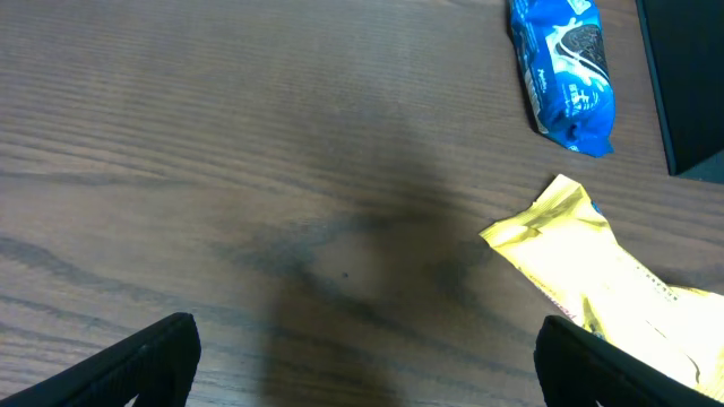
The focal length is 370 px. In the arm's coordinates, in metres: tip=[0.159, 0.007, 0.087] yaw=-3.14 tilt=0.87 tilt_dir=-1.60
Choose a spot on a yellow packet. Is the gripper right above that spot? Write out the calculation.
Yellow packet: pixel (654, 318)
Going straight down, the gripper lands at: (354, 349)
Offset right in the image ≈ 0.137 m
Offset up in the image ≈ 0.013 m
Image right, in the arm's axes = (cos(yaw), sin(yaw)) = (cos(-3.14), sin(-3.14)) = (-1.000, -0.002)
Image up, in the arm's axes = (-sin(yaw), cos(yaw)) = (0.002, -1.000)
Move = offset right · image right + offset up · image up = 0.137 · (-1.000, -0.002) + 0.013 · (0.002, -1.000) = (-0.137, -0.013) m
Goal = tip + move = (0.159, 0.007) + (-0.137, -0.013) = (0.022, -0.006) m
Length of the move = √((-0.137)² + (-0.013)²) = 0.138 m
Lined up (within 0.02 m)? 0.138 ≥ 0.02, so no
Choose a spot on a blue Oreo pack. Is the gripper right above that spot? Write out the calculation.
Blue Oreo pack: pixel (557, 24)
Going straight down, the gripper lands at: (354, 349)
Offset right in the image ≈ 0.127 m
Offset up in the image ≈ 0.195 m
Image right, in the arm's axes = (cos(yaw), sin(yaw)) = (cos(-3.14), sin(-3.14)) = (-1.000, -0.002)
Image up, in the arm's axes = (-sin(yaw), cos(yaw)) = (0.002, -1.000)
Move = offset right · image right + offset up · image up = 0.127 · (-1.000, -0.002) + 0.195 · (0.002, -1.000) = (-0.127, -0.195) m
Goal = tip + move = (0.159, 0.007) + (-0.127, -0.195) = (0.032, -0.188) m
Length of the move = √((-0.127)² + (-0.195)²) = 0.233 m
Lined up (within 0.02 m)? 0.233 ≥ 0.02, so no
